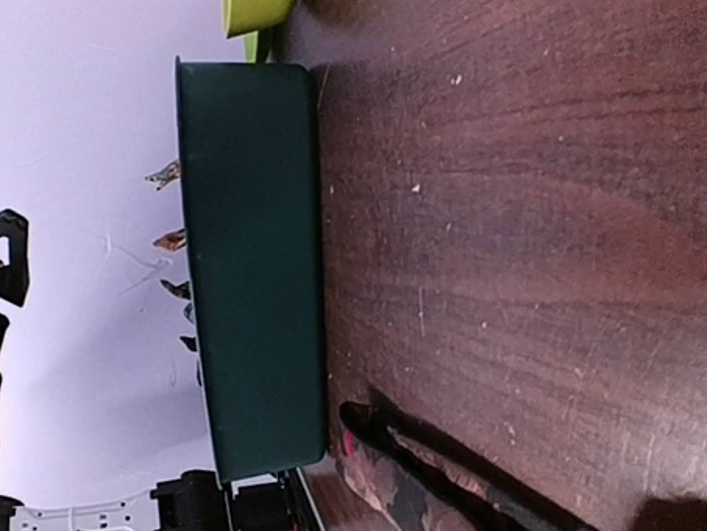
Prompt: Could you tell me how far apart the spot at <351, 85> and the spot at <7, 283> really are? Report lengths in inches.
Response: 9.0 in or so.

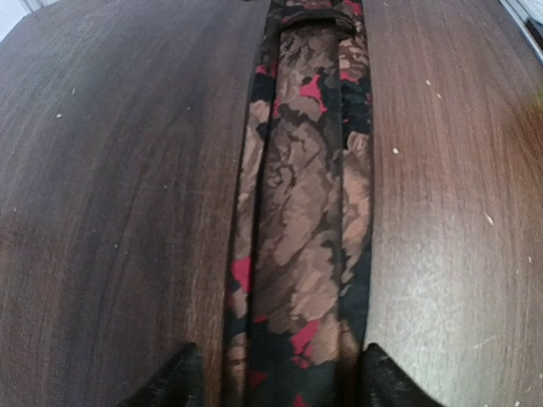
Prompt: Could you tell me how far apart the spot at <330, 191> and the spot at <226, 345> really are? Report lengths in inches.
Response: 2.7 in or so.

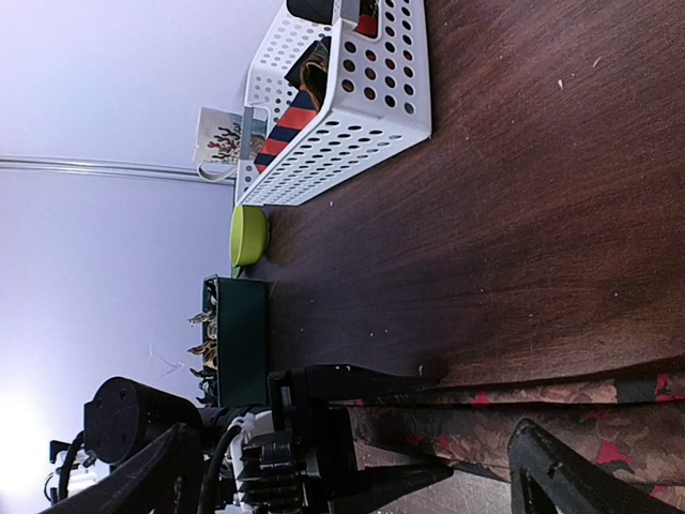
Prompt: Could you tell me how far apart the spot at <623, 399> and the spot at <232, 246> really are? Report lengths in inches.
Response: 24.1 in or so.

